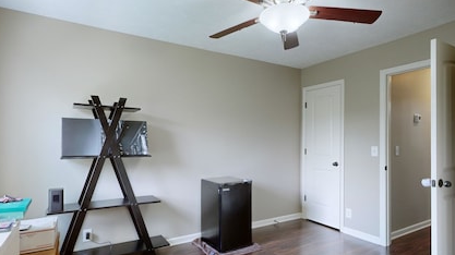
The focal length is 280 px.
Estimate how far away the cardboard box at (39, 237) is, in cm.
202.1
